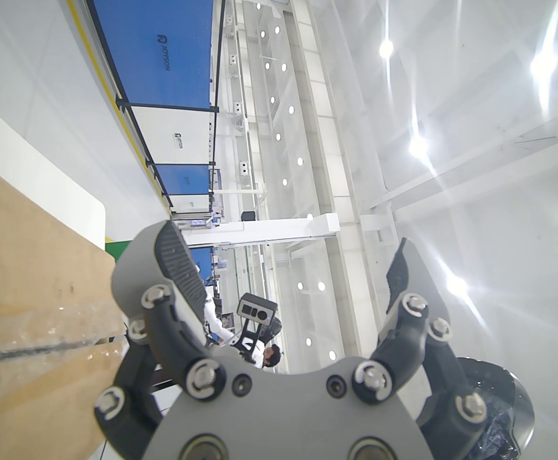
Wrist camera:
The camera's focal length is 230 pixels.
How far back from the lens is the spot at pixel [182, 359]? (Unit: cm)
Around 6.6 cm.
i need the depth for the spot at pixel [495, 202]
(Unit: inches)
124.4 in or so.
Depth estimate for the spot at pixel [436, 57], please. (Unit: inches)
Its depth is about 136.4 in.
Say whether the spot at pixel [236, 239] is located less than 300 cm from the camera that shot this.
no
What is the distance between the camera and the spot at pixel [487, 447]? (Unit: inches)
12.5 in, roughly.
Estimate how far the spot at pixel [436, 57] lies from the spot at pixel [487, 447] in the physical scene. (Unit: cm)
That's roughly 514.3 cm.
